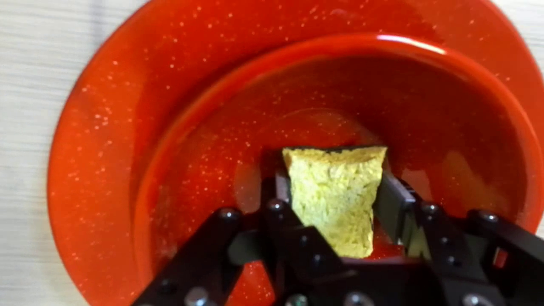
Tell me how far into the scene the red plate seen at (98,161) sits, measured from the camera. about 15.9 cm
Distance from camera: which is greater, the spot at pixel (364,206) or the spot at pixel (223,96)? the spot at pixel (364,206)
Give me the depth of the spot at pixel (460,276). about 8.1 cm
What's the distance from my viewpoint to the spot at pixel (265,209)? about 12.5 cm
In this picture, how far from the camera is the yellow sponge seen at (336,208)? about 15.5 cm
Give me the range from the camera to the spot at pixel (351,247). about 16.0 cm
Estimate depth: the spot at pixel (291,181). about 15.2 cm
Could you work out the distance between the yellow sponge seen at (336,208) and the red plate seen at (98,161)? about 12.3 cm
